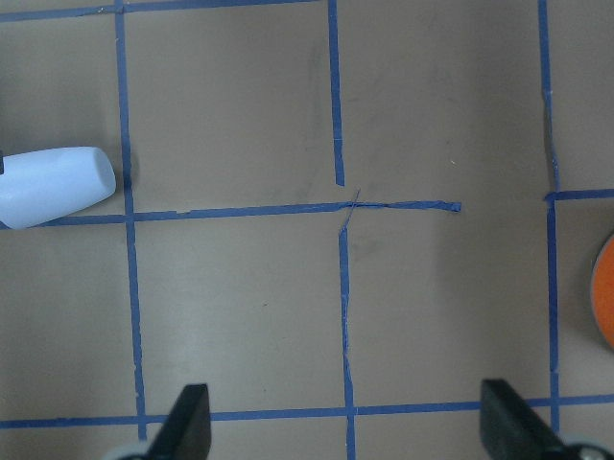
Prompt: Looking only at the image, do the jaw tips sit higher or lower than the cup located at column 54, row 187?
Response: Lower.

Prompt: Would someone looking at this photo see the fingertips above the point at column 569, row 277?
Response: No.

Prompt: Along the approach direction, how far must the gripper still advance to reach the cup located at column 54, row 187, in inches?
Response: 11.7 in.

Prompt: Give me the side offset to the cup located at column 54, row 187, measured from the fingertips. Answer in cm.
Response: 27.3 cm to the left.

